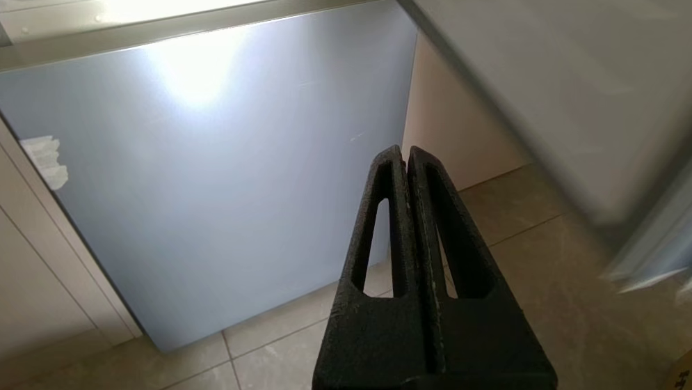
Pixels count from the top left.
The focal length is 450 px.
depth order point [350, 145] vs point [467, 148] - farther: Point [467, 148].
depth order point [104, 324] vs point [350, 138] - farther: Point [104, 324].
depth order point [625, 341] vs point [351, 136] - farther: Point [625, 341].
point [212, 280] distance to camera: 97 cm.
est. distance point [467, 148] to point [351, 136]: 46 cm.
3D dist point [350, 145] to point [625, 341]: 89 cm.
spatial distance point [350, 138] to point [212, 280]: 42 cm.
